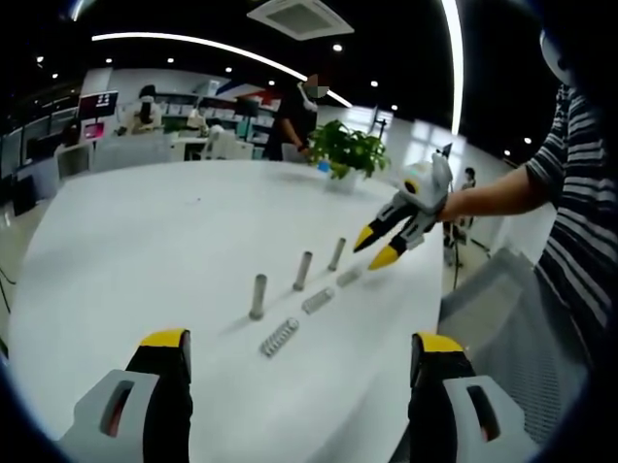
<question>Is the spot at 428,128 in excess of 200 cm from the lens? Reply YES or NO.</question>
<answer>YES</answer>
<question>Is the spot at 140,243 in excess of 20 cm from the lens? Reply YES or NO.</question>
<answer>YES</answer>
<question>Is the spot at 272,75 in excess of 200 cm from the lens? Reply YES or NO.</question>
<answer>YES</answer>
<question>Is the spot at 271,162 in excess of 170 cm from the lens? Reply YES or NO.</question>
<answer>NO</answer>
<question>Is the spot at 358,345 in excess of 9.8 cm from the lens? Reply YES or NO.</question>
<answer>YES</answer>
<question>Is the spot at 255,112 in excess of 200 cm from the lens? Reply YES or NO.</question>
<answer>YES</answer>
